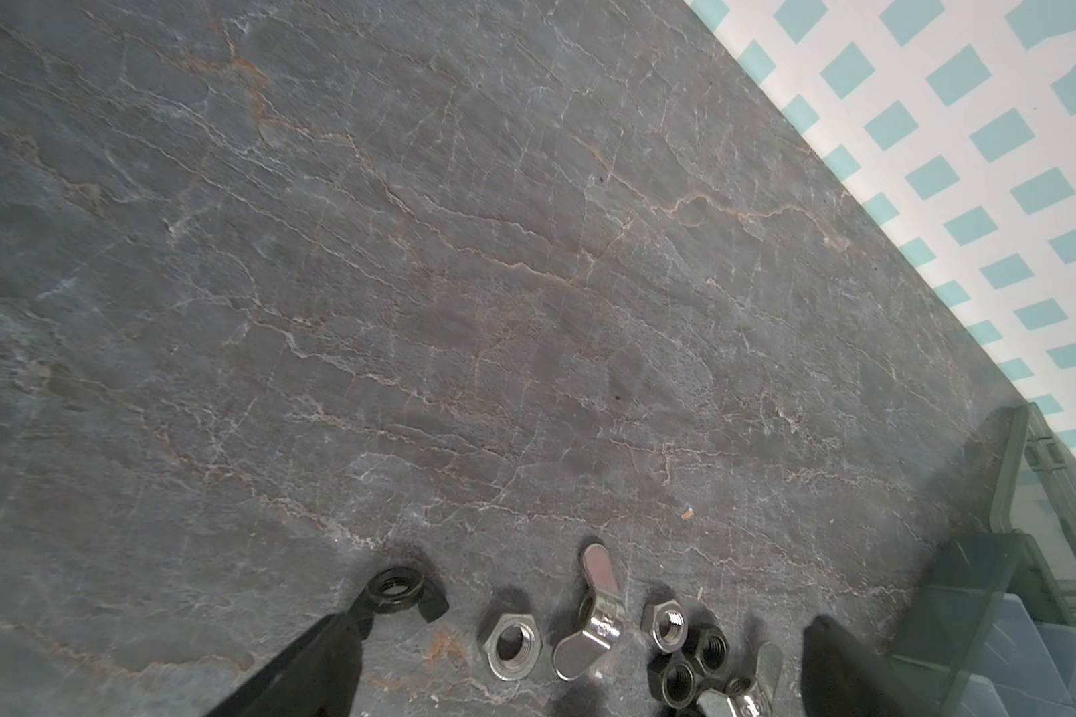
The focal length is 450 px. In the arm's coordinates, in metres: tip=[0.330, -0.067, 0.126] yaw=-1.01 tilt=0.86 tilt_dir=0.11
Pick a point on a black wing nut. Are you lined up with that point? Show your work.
Black wing nut: at (399, 591)
Where the gripper would land if it went straight down: (454, 587)
Error right in the image ≈ -0.022 m
Error up in the image ≈ 0.000 m
Image right, in the arm's axes = (cos(yaw), sin(yaw)) = (cos(-1.01), sin(-1.01)) = (0.532, -0.847)
Image up, in the arm's axes = (-sin(yaw), cos(yaw)) = (0.847, 0.532)
Move = error right · image right + error up · image up = -0.022 · (0.532, -0.847) + 0.000 · (0.847, 0.532) = (-0.012, 0.019) m
Goal = tip + move = (0.330, -0.067) + (-0.012, 0.019) = (0.318, -0.048) m
Length of the move = √((-0.012)² + 0.019²) = 0.022 m
Lined up (within 0.02 m)? 0.022 ≥ 0.02, so no
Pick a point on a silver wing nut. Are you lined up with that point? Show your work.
Silver wing nut: at (590, 625)
Where the gripper would land if it went straight down: (454, 587)
Error right in the image ≈ 0.058 m
Error up in the image ≈ -0.016 m
Image right, in the arm's axes = (cos(yaw), sin(yaw)) = (cos(-1.01), sin(-1.01)) = (0.532, -0.847)
Image up, in the arm's axes = (-sin(yaw), cos(yaw)) = (0.847, 0.532)
Move = error right · image right + error up · image up = 0.058 · (0.532, -0.847) + (-0.016) · (0.847, 0.532) = (0.017, -0.058) m
Goal = tip + move = (0.330, -0.067) + (0.017, -0.058) = (0.347, -0.125) m
Length of the move = √(0.017² + (-0.058)²) = 0.060 m
Lined up (within 0.02 m)? 0.060 ≥ 0.02, so no
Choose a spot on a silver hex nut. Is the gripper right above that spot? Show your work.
Silver hex nut: at (512, 636)
Where the gripper would land if it went straight down: (454, 587)
Error right in the image ≈ 0.027 m
Error up in the image ≈ -0.021 m
Image right, in the arm's axes = (cos(yaw), sin(yaw)) = (cos(-1.01), sin(-1.01)) = (0.532, -0.847)
Image up, in the arm's axes = (-sin(yaw), cos(yaw)) = (0.847, 0.532)
Move = error right · image right + error up · image up = 0.027 · (0.532, -0.847) + (-0.021) · (0.847, 0.532) = (-0.003, -0.034) m
Goal = tip + move = (0.330, -0.067) + (-0.003, -0.034) = (0.327, -0.101) m
Length of the move = √((-0.003)² + (-0.034)²) = 0.034 m
Lined up (within 0.02 m)? 0.034 ≥ 0.02, so no
